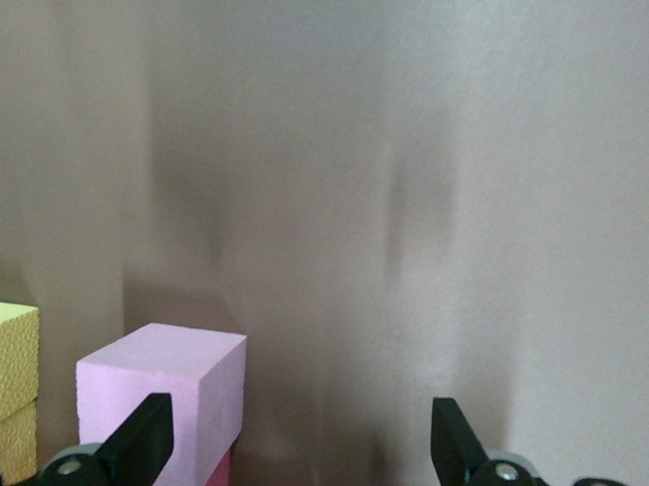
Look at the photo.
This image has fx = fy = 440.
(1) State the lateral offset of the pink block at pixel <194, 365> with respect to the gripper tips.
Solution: 5.4 centimeters to the left.
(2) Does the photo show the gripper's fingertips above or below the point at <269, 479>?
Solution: Above.
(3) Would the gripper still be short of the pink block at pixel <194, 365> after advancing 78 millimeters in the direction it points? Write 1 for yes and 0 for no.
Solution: 0
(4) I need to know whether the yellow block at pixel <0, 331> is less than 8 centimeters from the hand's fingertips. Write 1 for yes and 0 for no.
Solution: 0
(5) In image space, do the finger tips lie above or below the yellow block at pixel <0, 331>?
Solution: Below.
